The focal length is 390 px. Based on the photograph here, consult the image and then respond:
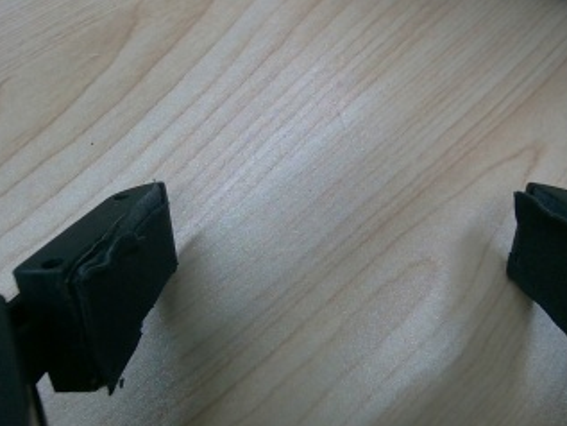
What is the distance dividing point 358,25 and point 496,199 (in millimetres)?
73

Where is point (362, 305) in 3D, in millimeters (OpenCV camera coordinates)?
(19, 22, 93)

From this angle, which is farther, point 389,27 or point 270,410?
point 389,27

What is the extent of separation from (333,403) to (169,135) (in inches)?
3.35

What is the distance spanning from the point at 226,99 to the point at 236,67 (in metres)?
0.013

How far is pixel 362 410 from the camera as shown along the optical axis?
0.084 m

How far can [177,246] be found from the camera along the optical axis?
0.103m

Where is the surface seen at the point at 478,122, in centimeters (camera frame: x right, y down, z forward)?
(5.8, -2.7, 11.1)

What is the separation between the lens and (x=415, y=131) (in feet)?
0.365

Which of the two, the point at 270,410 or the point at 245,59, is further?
the point at 245,59

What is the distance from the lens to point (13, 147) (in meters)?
0.119

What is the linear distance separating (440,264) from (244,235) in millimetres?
51

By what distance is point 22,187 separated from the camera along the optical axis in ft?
0.372

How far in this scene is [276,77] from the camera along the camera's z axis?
0.402 feet

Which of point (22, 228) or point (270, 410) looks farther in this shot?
point (22, 228)

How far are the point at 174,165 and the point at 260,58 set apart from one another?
0.045 meters

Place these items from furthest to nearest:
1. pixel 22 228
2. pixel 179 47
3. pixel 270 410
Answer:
pixel 179 47, pixel 22 228, pixel 270 410

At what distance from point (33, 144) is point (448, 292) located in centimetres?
12.3

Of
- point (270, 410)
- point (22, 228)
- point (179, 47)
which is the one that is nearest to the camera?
point (270, 410)

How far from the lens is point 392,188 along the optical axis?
0.343 feet

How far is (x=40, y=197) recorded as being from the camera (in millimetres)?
112

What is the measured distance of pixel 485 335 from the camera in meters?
0.088

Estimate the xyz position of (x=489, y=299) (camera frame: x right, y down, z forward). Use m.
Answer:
(0.050, 0.021, 0.091)
